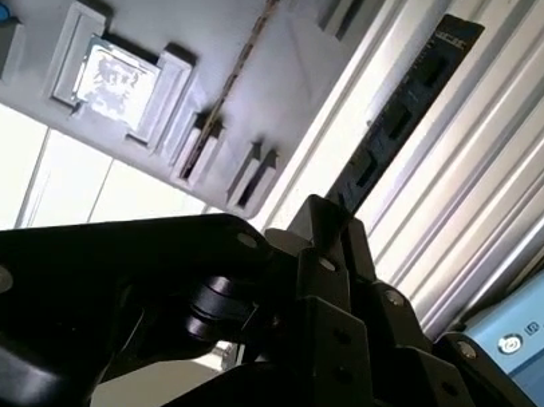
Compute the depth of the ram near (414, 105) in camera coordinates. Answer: approximately 14.1 cm
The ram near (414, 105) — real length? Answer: approximately 5.9 cm
